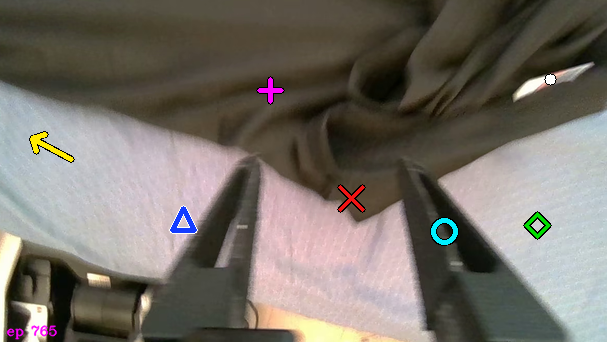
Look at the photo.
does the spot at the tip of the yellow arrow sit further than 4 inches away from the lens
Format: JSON {"value": true}
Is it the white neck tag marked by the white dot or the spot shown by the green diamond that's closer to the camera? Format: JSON {"value": "white neck tag marked by the white dot"}
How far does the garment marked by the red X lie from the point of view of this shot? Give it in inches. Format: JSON {"value_in": 9.0}
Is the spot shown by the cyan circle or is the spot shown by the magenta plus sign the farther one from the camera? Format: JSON {"value": "spot shown by the magenta plus sign"}
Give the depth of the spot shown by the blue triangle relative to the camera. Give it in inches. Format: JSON {"value_in": 10.0}
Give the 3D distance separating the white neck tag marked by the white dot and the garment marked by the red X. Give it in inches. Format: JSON {"value_in": 5.5}
